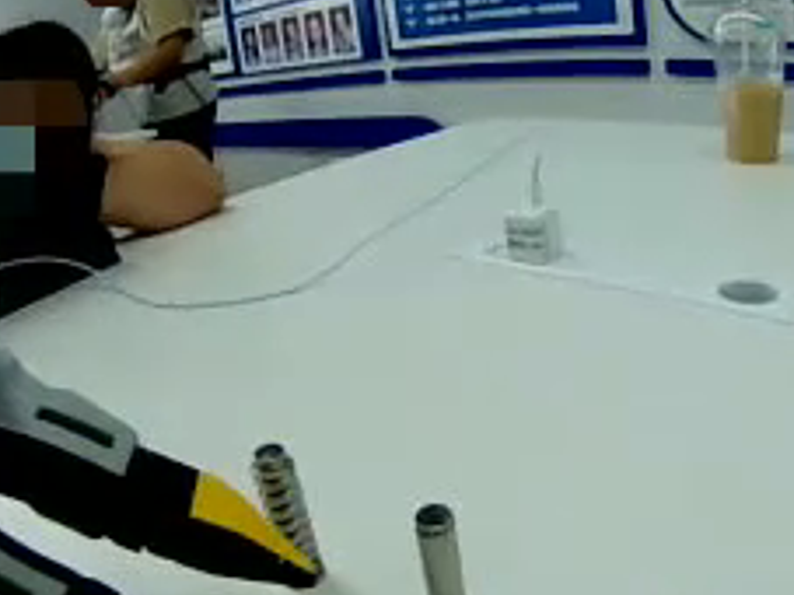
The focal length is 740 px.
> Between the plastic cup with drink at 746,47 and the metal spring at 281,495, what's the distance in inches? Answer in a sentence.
In the real scene, the plastic cup with drink at 746,47 and the metal spring at 281,495 are separated by 28.9 inches, point to point.
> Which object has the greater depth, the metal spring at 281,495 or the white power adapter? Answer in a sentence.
Comparing the metal spring at 281,495 with the white power adapter, the object at greater depth is the white power adapter.
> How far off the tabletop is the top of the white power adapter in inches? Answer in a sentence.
The top of the white power adapter is 1.4 inches above the tabletop.
